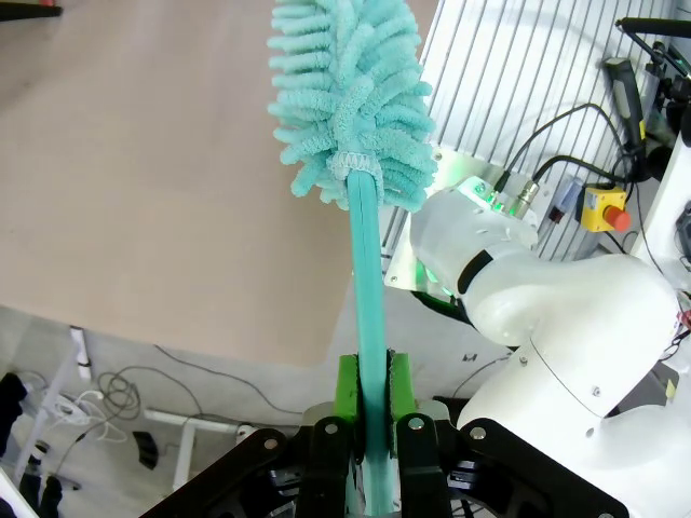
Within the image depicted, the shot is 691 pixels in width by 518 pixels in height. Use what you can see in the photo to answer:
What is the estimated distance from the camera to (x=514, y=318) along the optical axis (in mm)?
377

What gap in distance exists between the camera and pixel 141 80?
1.081 ft

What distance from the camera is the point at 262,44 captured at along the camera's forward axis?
0.334 metres

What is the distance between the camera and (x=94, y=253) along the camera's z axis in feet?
1.342

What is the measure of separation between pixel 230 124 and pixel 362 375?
326mm

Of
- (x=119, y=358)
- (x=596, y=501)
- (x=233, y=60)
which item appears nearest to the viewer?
(x=596, y=501)

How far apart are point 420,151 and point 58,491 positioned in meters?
3.464

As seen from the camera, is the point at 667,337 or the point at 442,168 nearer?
the point at 667,337

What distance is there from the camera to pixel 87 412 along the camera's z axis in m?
1.706

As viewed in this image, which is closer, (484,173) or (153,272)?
(153,272)

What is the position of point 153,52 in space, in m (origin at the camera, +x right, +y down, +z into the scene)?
(-0.196, -0.214, 0.318)

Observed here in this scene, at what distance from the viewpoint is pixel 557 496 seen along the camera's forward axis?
7.1 cm

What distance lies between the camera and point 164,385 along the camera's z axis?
1661 mm

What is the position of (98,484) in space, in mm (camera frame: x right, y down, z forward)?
(-1767, 1544, 2053)

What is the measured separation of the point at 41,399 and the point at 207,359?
119.1 centimetres

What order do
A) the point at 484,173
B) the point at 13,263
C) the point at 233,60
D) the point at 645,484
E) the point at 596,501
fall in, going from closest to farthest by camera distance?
the point at 596,501, the point at 645,484, the point at 233,60, the point at 13,263, the point at 484,173

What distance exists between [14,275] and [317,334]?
44.3 centimetres

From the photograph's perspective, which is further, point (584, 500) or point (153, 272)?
point (153, 272)

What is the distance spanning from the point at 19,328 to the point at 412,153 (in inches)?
83.78

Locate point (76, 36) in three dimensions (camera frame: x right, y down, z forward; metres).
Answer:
(-0.288, -0.242, 0.288)

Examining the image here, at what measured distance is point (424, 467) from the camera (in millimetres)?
84

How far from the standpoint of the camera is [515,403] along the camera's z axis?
295 millimetres

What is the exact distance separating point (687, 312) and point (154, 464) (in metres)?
2.548
